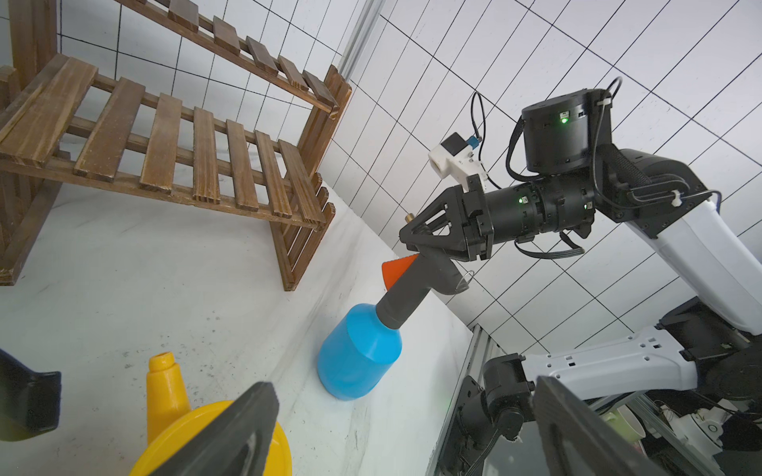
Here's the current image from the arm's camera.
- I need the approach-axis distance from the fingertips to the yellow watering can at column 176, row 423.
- Around 1.8 inches to go.
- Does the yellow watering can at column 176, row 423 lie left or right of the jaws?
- Looks like left.
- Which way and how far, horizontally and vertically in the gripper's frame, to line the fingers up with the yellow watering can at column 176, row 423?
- You'd move 5.8 inches left and 3.9 inches down.
